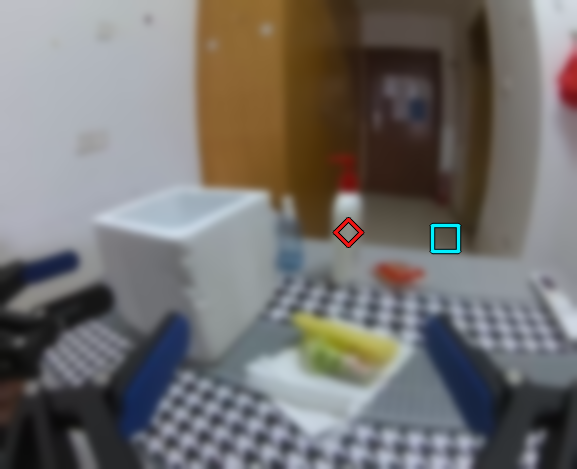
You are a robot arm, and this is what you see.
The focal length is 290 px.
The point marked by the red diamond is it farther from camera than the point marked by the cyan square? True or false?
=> false
